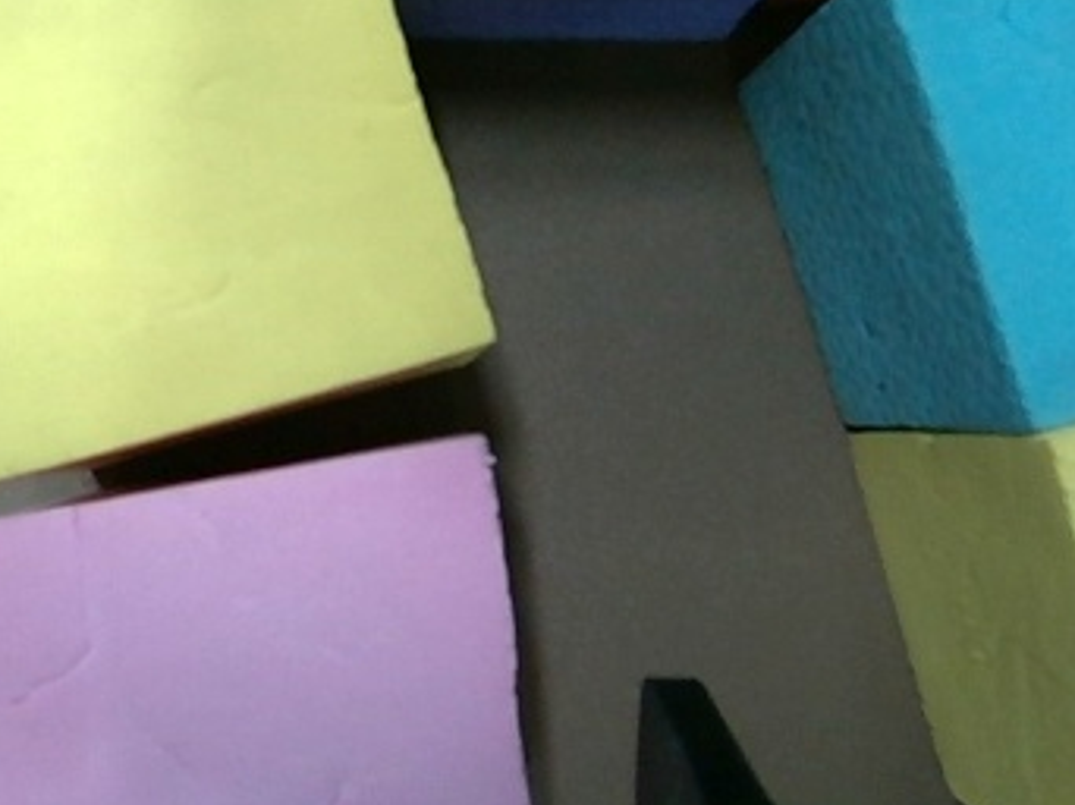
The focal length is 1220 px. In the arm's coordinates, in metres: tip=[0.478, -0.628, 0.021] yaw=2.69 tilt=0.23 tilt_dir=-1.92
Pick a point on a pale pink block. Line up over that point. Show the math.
Pale pink block: pixel (249, 768)
Spot straight below the gripper: (285, 741)
Offset right in the picture ≈ -0.001 m
Offset up in the picture ≈ 0.004 m
Picture right, in the arm's axes = (cos(yaw), sin(yaw)) = (cos(2.69), sin(2.69)) = (-0.900, 0.436)
Picture up, in the arm's axes = (-sin(yaw), cos(yaw)) = (-0.436, -0.900)
Move = offset right × picture right + offset up × picture up = -0.001 × (-0.900, 0.436) + 0.004 × (-0.436, -0.900) = (-0.001, -0.004) m
New position = tip + move = (0.478, -0.628) + (-0.001, -0.004) = (0.477, -0.632) m
Distance to move = √((-0.001)² + (-0.004)²) = 0.004 m
Lined up already (within 0.02 m)? 0.004 < 0.02, so yes
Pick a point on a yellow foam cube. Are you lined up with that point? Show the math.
Yellow foam cube: pixel (168, 171)
Spot straight below the gripper: (285, 741)
Offset right in the picture ≈ -0.010 m
Offset up in the picture ≈ 0.071 m
Picture right, in the arm's axes = (cos(yaw), sin(yaw)) = (cos(2.69), sin(2.69)) = (-0.900, 0.436)
Picture up, in the arm's axes = (-sin(yaw), cos(yaw)) = (-0.436, -0.900)
Move = offset right × picture right + offset up × picture up = -0.010 × (-0.900, 0.436) + 0.071 × (-0.436, -0.900) = (-0.022, -0.068) m
New position = tip + move = (0.478, -0.628) + (-0.022, -0.068) = (0.456, -0.696) m
Distance to move = √((-0.022)² + (-0.068)²) = 0.071 m
Lined up (within 0.02 m)? 0.071 ≥ 0.02, so no
